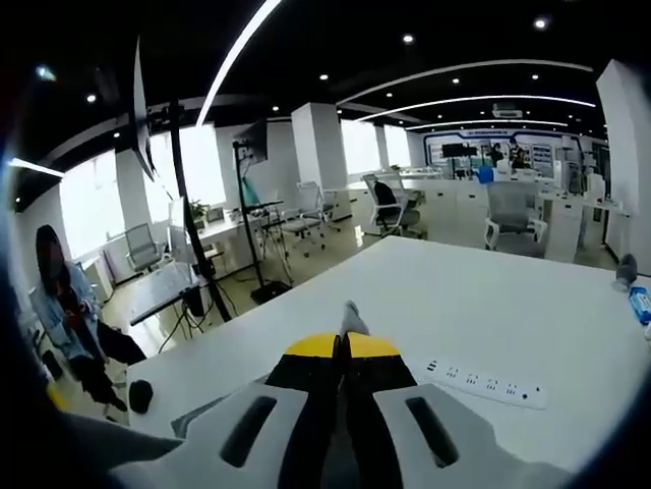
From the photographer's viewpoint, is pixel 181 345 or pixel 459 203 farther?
pixel 459 203

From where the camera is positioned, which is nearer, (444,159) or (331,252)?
(331,252)

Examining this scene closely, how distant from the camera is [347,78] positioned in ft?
10.402

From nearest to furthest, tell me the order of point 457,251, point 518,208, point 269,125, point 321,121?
point 457,251, point 518,208, point 321,121, point 269,125

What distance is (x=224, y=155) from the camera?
3.891 meters

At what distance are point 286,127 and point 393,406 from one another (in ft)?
17.786

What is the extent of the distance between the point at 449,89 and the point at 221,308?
209.92 inches

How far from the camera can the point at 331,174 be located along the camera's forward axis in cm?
428.5

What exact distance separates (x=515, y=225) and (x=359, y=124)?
4555mm

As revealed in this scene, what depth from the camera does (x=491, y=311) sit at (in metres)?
0.403

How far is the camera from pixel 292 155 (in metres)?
4.737

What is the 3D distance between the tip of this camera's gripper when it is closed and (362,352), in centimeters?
4.2

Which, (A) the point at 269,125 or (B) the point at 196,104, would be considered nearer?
(B) the point at 196,104

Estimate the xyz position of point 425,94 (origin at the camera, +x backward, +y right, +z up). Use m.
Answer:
(-3.863, 2.073, 3.327)

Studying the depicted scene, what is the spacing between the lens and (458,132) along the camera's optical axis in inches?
183.07

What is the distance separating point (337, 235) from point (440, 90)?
3991 mm

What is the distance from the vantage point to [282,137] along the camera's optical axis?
455.1cm

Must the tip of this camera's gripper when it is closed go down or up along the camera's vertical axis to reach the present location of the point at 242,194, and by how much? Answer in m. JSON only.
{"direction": "up", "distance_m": 0.414}

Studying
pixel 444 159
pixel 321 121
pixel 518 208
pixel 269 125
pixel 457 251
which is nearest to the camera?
pixel 457 251

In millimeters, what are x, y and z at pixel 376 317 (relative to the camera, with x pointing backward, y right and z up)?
(-493, 99, -195)

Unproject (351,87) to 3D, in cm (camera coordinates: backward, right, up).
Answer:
(-350.2, 29.7, 298.2)

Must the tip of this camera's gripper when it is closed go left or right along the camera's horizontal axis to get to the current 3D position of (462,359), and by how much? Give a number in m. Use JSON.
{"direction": "right", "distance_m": 0.229}

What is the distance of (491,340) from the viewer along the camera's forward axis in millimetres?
322

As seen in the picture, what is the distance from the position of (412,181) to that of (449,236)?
1315 millimetres

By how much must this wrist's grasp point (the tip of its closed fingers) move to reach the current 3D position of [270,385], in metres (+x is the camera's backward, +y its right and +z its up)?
(0.068, -0.034, 0.004)

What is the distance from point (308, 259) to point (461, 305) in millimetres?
2455

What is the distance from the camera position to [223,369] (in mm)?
357
